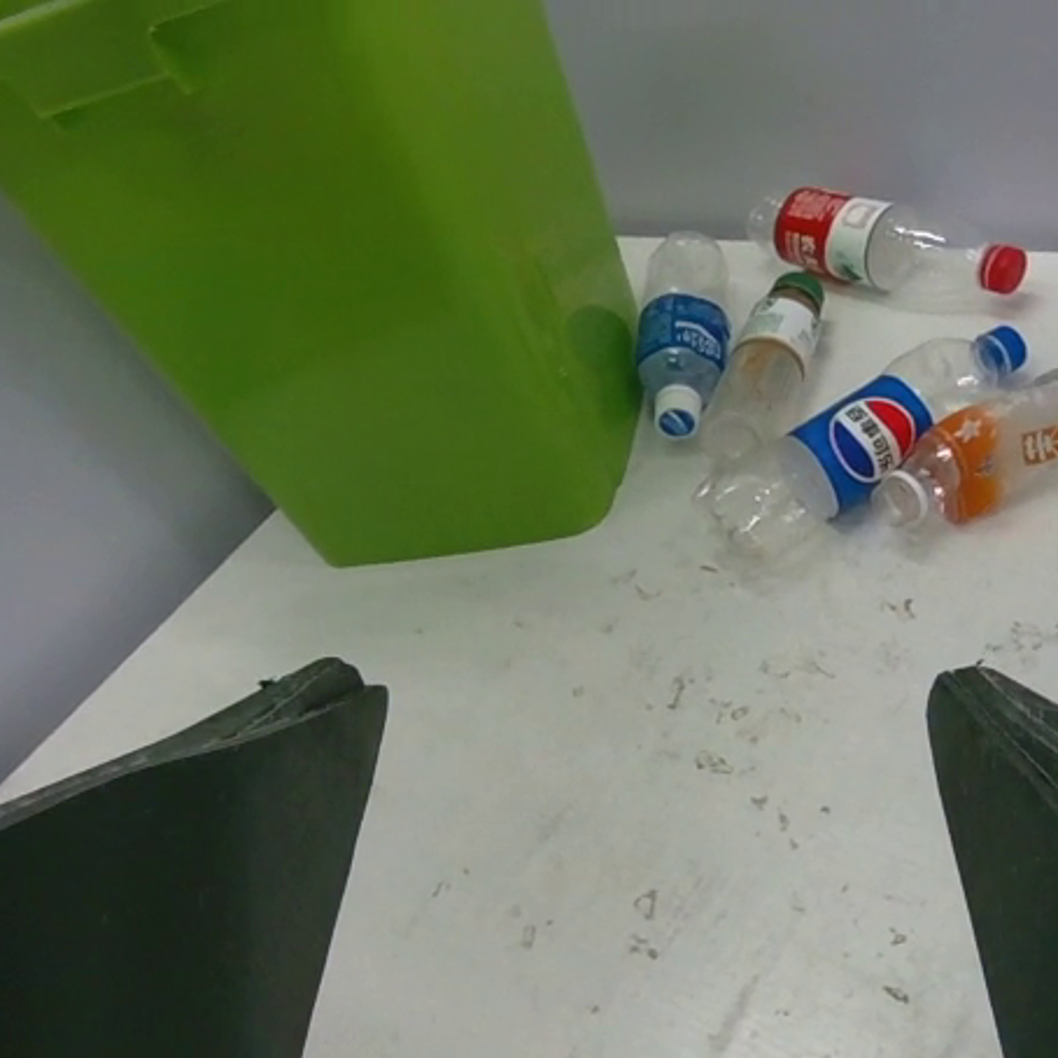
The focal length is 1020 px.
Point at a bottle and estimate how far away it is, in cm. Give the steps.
Pixel: (865, 243)
Edges: (873, 288), (900, 206)
Apparent span = sqrt((900 - 873)**2 + (288 - 206)**2) = 86 px
Actual span ~ 5.9 cm
Distance = focal length * actual span / apparent span = 1020 * 5.9 / 86 = 70.0 cm
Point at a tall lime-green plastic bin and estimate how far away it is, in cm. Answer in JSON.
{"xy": [297, 173], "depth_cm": 48.9}
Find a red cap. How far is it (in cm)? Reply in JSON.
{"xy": [1003, 266], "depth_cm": 67.5}
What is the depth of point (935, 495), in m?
0.557
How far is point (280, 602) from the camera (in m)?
0.721
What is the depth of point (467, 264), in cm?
53.4
